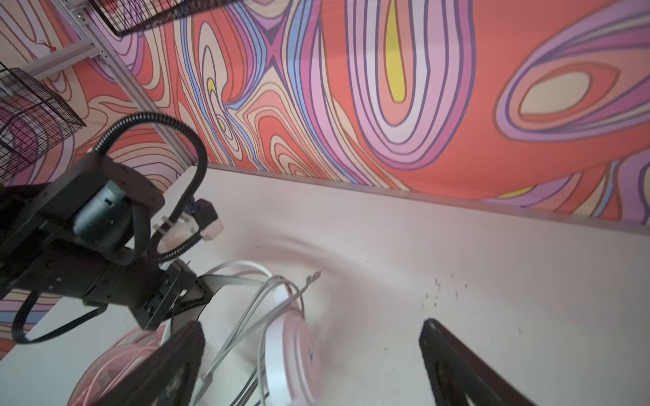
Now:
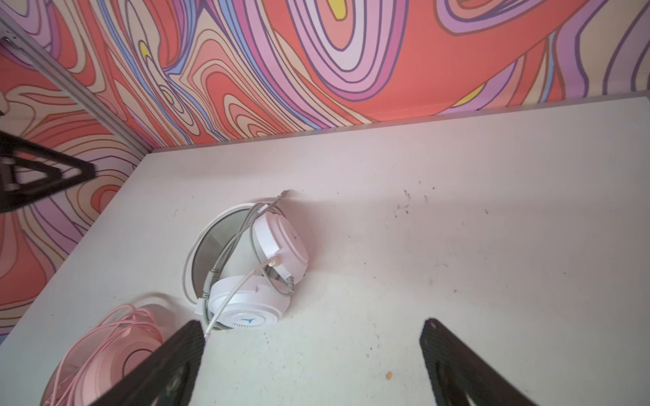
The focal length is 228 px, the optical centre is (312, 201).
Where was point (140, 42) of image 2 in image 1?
[209, 78]
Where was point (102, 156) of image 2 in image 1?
[152, 161]
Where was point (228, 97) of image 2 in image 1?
[275, 138]
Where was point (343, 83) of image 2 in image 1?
[388, 152]
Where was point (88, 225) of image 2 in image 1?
hidden
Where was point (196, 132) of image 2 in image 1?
[239, 157]
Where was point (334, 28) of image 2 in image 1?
[390, 107]
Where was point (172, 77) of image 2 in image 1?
[229, 111]
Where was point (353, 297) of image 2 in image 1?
[369, 384]
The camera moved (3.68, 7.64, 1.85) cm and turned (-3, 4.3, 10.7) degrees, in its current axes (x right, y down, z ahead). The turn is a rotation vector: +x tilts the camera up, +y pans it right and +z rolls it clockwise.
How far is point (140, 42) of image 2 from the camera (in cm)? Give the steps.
Same point in image 1: (209, 78)
Lens distortion: small, but non-square pixels can throw off triangulation
Depth by eye: about 50.2 cm
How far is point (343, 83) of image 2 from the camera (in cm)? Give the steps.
Same point in image 1: (388, 152)
Lens distortion: small, but non-square pixels can throw off triangulation
Depth by eye: about 45.1 cm
